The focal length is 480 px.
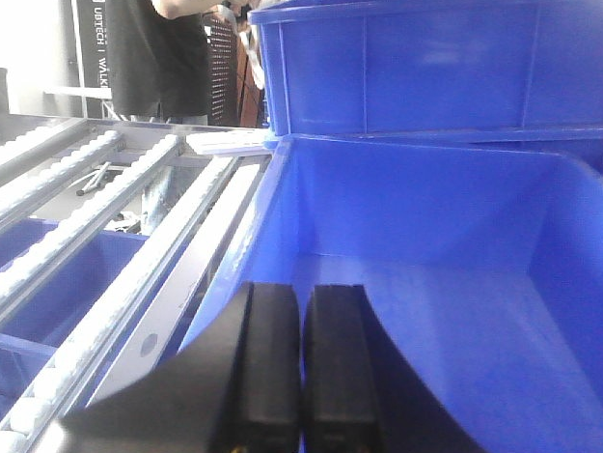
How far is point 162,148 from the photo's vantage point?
101.8 centimetres

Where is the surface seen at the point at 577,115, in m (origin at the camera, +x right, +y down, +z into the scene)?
(0.327, -0.132, 0.575)

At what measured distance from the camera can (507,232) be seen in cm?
61.5

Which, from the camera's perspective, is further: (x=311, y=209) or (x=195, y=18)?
(x=195, y=18)

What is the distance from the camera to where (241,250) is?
35.0 centimetres

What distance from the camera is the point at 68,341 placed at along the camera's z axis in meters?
0.51

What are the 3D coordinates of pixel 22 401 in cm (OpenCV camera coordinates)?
(-25.6, 16.0, 44.0)

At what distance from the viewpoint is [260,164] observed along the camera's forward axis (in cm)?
88.8

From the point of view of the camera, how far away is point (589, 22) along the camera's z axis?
1.716 feet

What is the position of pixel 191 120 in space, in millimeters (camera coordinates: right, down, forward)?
(-338, -326, 1441)

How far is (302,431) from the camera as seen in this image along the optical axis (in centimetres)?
8.1

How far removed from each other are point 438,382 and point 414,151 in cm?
26.6

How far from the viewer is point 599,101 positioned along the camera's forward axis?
22.22 inches

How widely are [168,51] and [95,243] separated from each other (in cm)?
62.5

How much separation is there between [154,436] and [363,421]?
0.03m

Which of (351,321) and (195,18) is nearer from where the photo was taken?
(351,321)

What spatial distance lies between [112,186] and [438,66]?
0.59 metres

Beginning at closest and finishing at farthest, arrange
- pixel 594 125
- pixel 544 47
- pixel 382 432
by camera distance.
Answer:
pixel 382 432, pixel 544 47, pixel 594 125

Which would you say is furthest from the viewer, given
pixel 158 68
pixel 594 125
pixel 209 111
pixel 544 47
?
pixel 209 111

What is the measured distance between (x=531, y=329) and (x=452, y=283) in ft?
0.34

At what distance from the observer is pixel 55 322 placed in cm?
96.7

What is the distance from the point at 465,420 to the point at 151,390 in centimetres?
42.3

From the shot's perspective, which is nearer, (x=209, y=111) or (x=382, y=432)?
(x=382, y=432)
